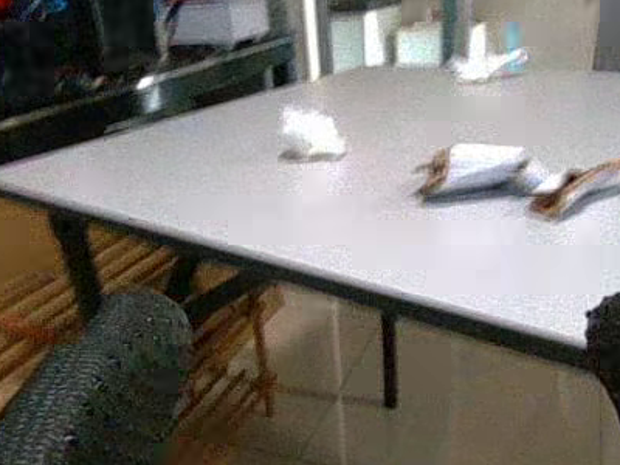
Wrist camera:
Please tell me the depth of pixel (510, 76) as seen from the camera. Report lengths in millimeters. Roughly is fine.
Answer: 925 millimetres
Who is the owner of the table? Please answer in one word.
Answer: Unknown
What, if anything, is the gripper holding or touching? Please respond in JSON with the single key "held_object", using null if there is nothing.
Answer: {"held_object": null}
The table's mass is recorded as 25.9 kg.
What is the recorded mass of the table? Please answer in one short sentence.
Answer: The recorded mass of the table is 25.9 kg.
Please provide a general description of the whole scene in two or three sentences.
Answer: The photo shows a pale table with dark legs standing on a shiny tiled floor, with several crumpled white items scattered on top, some of them partly brown. Slatted wooden structures are visible beneath the table, and other furniture stands in the background. Dark, textured gripper fingers appear at the lower left and right edges.
